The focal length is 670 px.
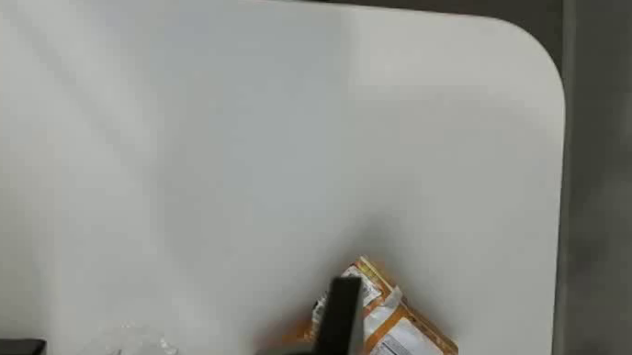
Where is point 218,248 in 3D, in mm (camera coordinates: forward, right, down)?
(540, -75, 56)

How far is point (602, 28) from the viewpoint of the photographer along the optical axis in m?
1.27

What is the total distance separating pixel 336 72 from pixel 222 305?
205 millimetres

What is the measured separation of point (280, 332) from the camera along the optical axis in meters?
0.55

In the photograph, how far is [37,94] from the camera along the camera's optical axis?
1.695 feet

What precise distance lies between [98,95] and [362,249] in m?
0.23

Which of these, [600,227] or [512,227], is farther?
[600,227]

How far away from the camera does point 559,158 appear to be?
57.7cm

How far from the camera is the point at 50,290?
20.77 inches

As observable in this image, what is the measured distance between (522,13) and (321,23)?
1040mm

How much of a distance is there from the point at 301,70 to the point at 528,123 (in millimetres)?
199

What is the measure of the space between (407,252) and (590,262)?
0.87m

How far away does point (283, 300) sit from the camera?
0.55m

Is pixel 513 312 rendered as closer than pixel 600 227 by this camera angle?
Yes

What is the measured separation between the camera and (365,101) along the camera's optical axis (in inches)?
21.51

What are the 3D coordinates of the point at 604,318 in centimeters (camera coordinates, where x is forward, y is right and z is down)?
(122.9, 55.9, 27.3)

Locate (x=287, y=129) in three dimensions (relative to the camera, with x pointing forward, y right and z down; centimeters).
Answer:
(54.0, -2.1, -3.7)

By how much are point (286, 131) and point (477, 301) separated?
220 mm

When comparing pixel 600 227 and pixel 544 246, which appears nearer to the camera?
pixel 544 246

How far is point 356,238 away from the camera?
21.82 inches

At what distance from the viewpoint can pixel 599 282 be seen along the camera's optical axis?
4.113 feet
